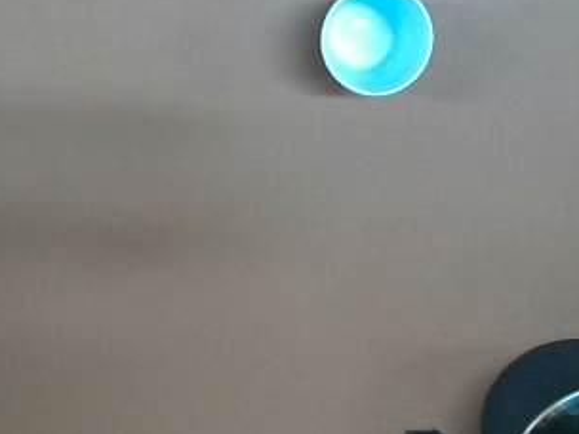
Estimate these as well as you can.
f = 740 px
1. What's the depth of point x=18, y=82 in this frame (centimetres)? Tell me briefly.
57.7 centimeters, roughly.
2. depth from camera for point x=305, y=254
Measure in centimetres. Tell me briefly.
About 63.3 centimeters from the camera.
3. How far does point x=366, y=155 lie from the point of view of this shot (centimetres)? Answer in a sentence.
The depth is 61.1 centimeters.
